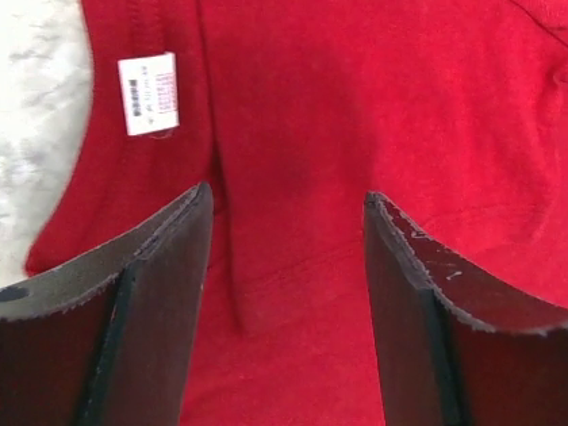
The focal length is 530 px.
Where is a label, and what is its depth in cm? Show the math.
Location: (149, 80)
Opposite edges: (146, 59), (156, 131)
Span in pixels = sqrt((156 - 146)**2 + (131 - 59)**2) = 73 px
Real span ~ 2.5 cm
Depth = focal length * real span / span in pixels = 530 * 2.5 / 73 = 18.2 cm
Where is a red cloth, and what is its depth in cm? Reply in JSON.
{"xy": [455, 12], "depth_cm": 24.4}
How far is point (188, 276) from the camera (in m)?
0.123
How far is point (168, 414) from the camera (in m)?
0.108
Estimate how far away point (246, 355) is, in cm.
22.4
